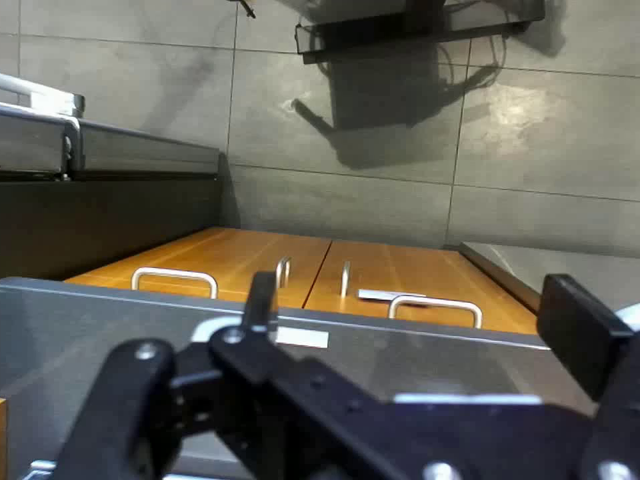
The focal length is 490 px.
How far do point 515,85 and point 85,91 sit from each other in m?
1.106

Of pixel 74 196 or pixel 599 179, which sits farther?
pixel 599 179

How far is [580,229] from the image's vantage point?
122.2 cm

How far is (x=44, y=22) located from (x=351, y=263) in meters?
1.061

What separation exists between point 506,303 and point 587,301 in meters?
0.592

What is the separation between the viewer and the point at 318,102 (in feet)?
4.109

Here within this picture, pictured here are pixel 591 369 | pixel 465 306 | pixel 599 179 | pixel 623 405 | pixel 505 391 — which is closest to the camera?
pixel 623 405

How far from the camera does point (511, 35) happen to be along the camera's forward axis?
118.7 cm

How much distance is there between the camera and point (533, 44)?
1185 millimetres

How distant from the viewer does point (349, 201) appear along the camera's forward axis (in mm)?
1273

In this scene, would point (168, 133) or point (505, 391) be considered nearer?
point (505, 391)

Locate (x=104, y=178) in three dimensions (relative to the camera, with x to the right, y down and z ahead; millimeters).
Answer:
(-313, -90, 712)

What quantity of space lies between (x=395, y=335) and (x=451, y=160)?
844 mm

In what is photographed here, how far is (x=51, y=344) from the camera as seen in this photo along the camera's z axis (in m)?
0.490

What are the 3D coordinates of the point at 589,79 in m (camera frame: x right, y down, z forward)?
(0.648, -0.387, 1.179)

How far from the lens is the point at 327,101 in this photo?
1.250 metres

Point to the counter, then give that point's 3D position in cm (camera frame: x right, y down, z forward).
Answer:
[47, 340], at (-27.2, 10.0, 49.0)

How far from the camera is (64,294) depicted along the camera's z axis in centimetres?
48.2
